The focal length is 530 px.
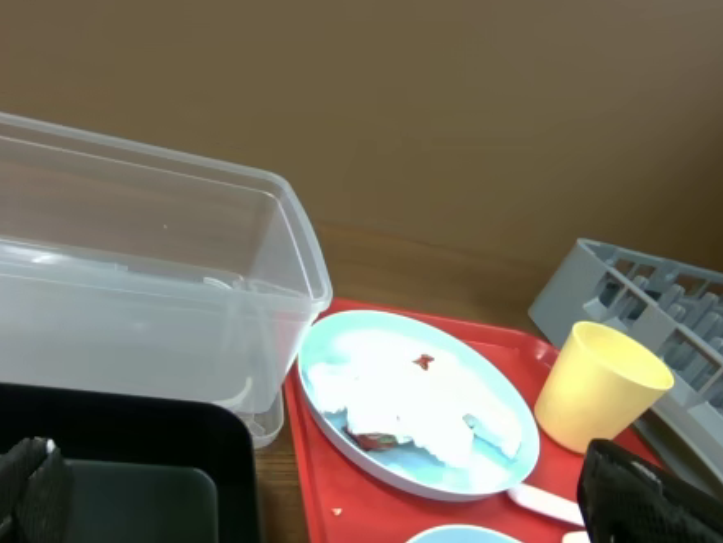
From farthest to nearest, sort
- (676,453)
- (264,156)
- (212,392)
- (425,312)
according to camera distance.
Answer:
(264,156) > (425,312) > (676,453) > (212,392)

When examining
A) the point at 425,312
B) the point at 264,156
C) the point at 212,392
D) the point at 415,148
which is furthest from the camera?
the point at 415,148

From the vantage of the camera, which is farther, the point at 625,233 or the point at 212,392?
the point at 625,233

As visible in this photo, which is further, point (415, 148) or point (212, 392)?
point (415, 148)

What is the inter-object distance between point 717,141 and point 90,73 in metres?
0.806

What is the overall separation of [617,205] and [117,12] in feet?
2.238

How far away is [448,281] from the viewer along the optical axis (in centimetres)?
63.7

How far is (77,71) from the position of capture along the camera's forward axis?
50.1cm

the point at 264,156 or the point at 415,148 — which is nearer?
the point at 264,156

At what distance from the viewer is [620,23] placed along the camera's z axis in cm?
63.9

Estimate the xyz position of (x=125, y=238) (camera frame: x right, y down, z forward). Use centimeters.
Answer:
(-19.1, -2.7, 41.8)

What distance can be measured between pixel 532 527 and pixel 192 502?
21.2 cm

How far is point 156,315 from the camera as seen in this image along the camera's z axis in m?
0.261

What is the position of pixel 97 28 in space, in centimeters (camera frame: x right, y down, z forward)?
(-25.0, -23.0, 48.8)

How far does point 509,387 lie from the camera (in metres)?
0.446

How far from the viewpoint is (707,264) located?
904 mm

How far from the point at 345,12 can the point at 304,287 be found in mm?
354

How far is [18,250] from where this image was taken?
38.9 centimetres

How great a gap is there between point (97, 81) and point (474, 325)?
442 mm

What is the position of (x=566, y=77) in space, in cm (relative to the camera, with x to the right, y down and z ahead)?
(24.5, -23.2, 65.6)

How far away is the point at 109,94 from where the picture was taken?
0.520 metres

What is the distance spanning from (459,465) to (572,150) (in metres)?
0.508

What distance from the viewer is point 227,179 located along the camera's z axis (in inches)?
16.37
